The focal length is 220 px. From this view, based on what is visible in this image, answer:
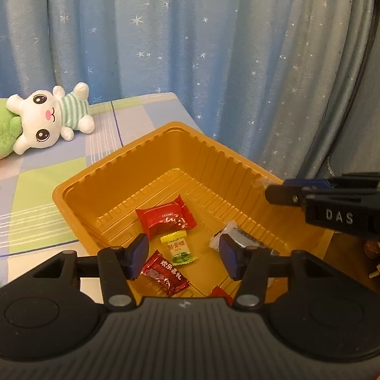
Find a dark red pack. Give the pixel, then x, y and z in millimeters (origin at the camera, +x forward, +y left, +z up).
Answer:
[165,275], at (219, 26, -91)

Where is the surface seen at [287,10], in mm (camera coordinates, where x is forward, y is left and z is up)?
(531, -362, 648)

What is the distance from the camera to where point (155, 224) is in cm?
24.5

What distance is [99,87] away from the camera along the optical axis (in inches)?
23.08

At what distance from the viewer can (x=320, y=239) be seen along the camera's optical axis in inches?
7.99

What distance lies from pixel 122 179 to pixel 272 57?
73.0 cm

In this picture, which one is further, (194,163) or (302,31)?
(302,31)

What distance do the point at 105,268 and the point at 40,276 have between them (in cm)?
2.9

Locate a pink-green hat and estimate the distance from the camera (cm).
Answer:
(1, 127), 29.3 cm

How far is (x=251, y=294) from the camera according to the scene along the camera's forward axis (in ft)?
0.209

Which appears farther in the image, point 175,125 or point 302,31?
point 302,31

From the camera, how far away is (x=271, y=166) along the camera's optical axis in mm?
1195

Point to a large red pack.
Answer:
(165, 218)

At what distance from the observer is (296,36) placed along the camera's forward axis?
25.14 inches

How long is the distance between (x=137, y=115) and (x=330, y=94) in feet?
3.000

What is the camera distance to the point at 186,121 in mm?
463

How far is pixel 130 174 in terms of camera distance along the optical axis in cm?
29.1

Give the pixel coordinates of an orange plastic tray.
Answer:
(160, 146)

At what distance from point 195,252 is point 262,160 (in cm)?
104.4

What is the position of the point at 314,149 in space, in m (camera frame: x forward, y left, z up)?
(1.064, -0.693, 0.221)

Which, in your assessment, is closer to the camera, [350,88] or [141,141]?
[141,141]

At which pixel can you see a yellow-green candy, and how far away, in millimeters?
[179,249], 243 millimeters

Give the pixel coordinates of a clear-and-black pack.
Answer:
[237, 233]
